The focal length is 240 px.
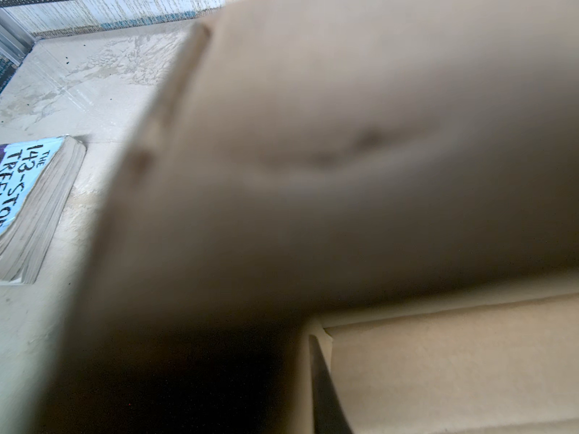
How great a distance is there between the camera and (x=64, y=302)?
19.7 centimetres

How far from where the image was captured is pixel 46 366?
0.593 ft

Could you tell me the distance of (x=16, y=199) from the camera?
0.687 feet

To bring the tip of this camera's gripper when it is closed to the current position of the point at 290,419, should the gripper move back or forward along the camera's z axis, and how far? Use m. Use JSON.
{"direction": "back", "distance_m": 0.036}

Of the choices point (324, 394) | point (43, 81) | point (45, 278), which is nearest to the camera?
point (324, 394)

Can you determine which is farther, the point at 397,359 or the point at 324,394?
the point at 397,359

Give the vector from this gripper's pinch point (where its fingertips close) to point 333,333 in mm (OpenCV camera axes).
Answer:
(25, 21, 59)

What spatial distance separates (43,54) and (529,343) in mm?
604

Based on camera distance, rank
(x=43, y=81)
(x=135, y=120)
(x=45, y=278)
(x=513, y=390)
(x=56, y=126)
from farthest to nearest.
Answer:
1. (x=43, y=81)
2. (x=56, y=126)
3. (x=135, y=120)
4. (x=45, y=278)
5. (x=513, y=390)

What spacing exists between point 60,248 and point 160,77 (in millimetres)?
195

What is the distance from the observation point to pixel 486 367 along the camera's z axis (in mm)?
132

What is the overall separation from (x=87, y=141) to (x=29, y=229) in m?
0.10

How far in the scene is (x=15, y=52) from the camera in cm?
39.0

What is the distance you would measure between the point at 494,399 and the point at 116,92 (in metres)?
0.42

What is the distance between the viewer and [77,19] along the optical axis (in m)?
0.36

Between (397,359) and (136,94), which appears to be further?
(136,94)

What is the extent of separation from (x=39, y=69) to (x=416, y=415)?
1.784 feet

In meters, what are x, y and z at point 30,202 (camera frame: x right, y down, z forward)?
(-0.214, -0.011, 0.208)

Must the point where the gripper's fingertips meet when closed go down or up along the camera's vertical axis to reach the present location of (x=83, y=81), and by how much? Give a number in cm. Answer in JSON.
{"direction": "up", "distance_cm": 20.7}

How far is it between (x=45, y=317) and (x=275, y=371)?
184 mm

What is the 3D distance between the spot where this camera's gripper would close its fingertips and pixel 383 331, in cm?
7.9

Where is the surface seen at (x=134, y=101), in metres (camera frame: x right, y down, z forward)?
(-0.173, -0.121, 0.275)

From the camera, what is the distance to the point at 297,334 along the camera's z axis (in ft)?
0.51

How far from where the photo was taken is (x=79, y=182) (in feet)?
0.79

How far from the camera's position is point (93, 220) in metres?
0.22

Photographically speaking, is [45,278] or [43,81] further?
[43,81]

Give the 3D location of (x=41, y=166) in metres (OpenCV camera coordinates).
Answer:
(-0.221, -0.042, 0.224)
